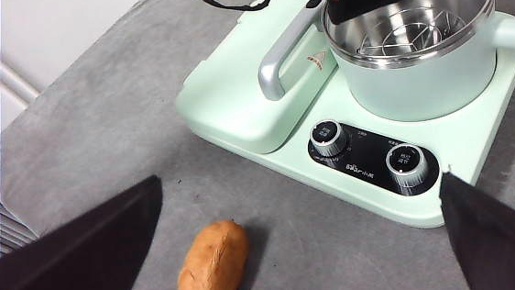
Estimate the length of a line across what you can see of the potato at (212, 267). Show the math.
Real size ~ 5.9 cm
Endpoints: (185, 257), (241, 278)
Size in the image = sqrt((241 - 185)**2 + (278 - 257)**2) = 60 px
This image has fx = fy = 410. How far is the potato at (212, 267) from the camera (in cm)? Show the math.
Depth = focal length * real size / size in the image = 410 * 5.9 / 60 = 40.3 cm
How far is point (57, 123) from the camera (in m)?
0.752
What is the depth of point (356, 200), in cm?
38.1
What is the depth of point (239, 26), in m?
0.567
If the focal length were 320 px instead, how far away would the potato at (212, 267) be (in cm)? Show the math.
Depth = focal length * real size / size in the image = 320 * 5.9 / 60 = 31.5 cm
